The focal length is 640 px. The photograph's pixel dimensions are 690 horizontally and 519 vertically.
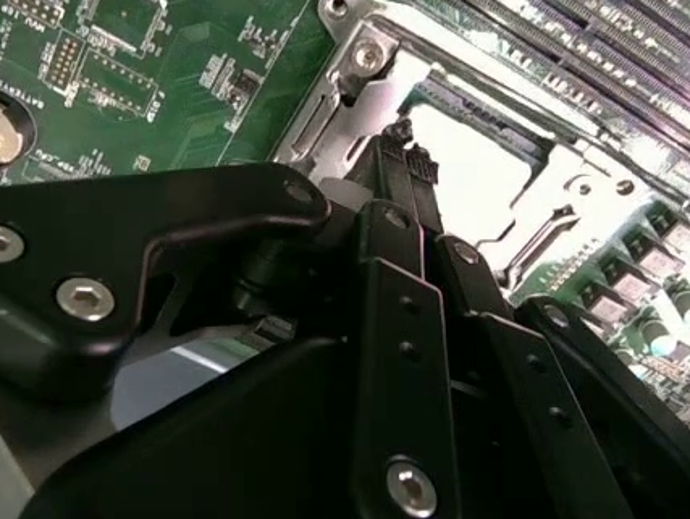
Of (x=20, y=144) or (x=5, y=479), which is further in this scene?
(x=20, y=144)

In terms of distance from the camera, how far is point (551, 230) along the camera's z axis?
0.182 m

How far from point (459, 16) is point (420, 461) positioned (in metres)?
0.118

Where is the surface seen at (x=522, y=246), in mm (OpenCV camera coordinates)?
(51, -4, 185)

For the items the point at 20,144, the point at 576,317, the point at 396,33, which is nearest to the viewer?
the point at 576,317

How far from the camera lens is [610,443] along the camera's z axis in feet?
0.332

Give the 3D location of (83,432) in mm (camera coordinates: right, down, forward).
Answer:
(-28, 18, 70)

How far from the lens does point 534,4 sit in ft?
0.488

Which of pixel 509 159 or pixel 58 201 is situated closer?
pixel 58 201

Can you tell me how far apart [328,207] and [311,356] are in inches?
1.39

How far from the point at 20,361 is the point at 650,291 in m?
0.183

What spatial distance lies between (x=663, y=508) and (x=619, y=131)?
0.352 feet

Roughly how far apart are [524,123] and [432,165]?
0.028 meters

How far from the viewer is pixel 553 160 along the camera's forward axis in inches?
6.62

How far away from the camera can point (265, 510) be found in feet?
0.213

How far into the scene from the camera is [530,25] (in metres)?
0.152

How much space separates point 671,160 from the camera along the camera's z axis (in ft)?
0.568

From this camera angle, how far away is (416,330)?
3.51 inches

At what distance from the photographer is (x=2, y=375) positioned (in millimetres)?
70

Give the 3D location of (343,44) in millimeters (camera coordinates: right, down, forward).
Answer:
(0, -53, 155)

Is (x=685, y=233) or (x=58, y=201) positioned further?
(x=685, y=233)

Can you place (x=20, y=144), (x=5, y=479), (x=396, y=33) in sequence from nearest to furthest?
(x=5, y=479), (x=396, y=33), (x=20, y=144)
